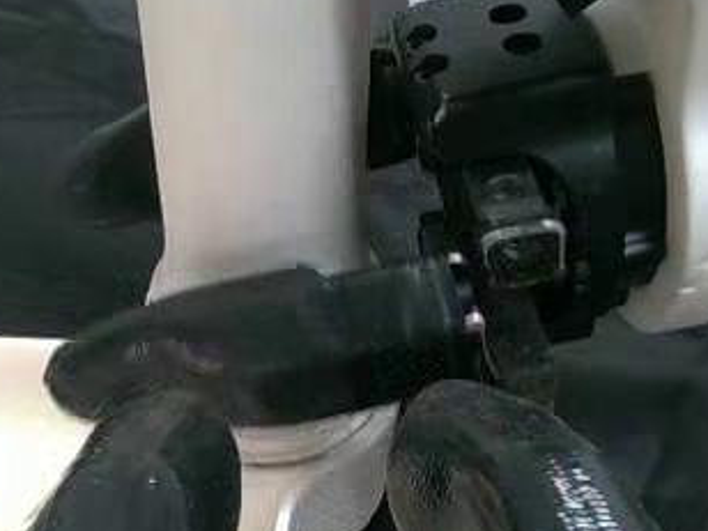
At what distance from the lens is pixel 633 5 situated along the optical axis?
0.154m

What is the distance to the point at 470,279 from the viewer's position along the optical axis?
0.152 m

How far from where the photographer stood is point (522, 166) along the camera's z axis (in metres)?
0.159

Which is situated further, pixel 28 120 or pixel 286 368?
pixel 28 120

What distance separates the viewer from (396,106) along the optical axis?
7.13 inches

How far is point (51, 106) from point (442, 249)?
24.4cm

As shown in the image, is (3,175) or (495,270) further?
(3,175)

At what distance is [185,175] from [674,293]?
0.086 meters

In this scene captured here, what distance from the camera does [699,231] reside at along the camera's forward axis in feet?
0.522

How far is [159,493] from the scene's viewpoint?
0.235 feet

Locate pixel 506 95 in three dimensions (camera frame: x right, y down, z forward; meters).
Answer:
(0.024, -0.027, 0.158)

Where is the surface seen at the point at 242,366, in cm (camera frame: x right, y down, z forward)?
(-1.7, 1.6, 14.3)

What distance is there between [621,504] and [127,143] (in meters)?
0.153

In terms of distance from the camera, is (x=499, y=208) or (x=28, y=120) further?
(x=28, y=120)

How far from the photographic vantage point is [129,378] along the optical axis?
14.7 centimetres

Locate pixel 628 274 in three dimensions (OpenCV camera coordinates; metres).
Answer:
(0.046, 0.002, 0.167)

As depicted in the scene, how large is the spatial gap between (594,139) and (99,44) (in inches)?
11.43

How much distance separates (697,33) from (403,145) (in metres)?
0.058

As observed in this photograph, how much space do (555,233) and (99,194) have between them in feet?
0.332

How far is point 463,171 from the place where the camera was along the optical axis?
6.31 inches

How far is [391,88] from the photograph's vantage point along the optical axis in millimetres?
181
